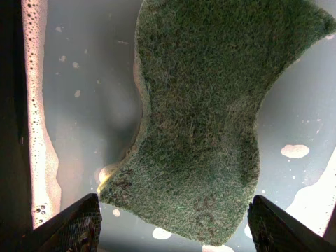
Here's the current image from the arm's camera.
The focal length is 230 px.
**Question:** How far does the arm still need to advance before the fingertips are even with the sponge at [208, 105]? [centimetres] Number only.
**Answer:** 1.5

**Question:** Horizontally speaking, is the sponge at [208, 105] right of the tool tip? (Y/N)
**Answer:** Y

